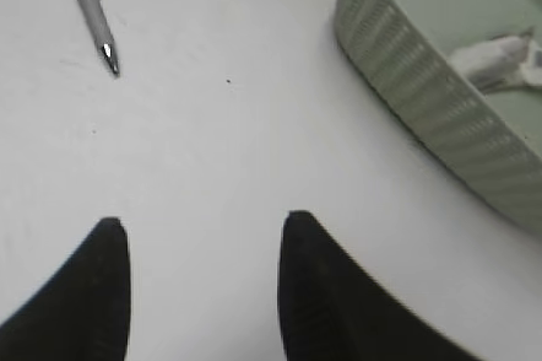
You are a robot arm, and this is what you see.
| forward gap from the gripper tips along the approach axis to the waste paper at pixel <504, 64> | 0.23 m |
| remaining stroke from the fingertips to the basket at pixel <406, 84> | 0.19 m |
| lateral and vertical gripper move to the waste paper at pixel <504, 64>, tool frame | Right 0.18 m, down 0.03 m |
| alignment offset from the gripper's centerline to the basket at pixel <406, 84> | Right 0.11 m, down 0.03 m |
